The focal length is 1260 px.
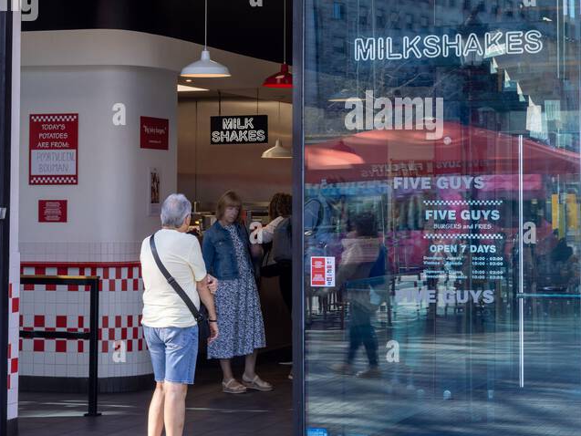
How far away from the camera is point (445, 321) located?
802 centimetres

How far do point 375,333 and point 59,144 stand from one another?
4811mm

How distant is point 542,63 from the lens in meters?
7.78

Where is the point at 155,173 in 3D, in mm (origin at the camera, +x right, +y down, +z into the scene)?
(-1301, -431, 12337)

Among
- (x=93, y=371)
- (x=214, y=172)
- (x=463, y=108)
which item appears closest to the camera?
(x=463, y=108)

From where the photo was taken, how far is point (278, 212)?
13081 millimetres

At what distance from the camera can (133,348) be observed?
11901mm

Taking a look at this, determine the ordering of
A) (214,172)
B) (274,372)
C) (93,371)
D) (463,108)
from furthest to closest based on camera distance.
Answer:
1. (214,172)
2. (274,372)
3. (93,371)
4. (463,108)

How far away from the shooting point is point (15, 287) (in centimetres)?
911

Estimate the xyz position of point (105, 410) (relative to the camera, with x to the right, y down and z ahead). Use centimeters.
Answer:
(-153, 159, 1075)

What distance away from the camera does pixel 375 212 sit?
8169mm

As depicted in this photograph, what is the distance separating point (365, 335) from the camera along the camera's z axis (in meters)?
8.22

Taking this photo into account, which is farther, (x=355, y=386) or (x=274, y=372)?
(x=274, y=372)

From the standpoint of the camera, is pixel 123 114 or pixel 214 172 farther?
pixel 214 172

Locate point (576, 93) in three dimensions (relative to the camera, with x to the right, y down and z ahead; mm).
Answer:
(1779, -772, 7704)

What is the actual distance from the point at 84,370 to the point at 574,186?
560cm

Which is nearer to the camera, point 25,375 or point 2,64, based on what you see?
point 2,64

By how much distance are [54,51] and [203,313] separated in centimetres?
430

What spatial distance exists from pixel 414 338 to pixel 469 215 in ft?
2.88

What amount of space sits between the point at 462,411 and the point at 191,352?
1.76m

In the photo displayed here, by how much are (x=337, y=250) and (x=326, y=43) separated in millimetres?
1368

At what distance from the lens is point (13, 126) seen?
9.06m

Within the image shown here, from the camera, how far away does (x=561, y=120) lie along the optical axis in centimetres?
774
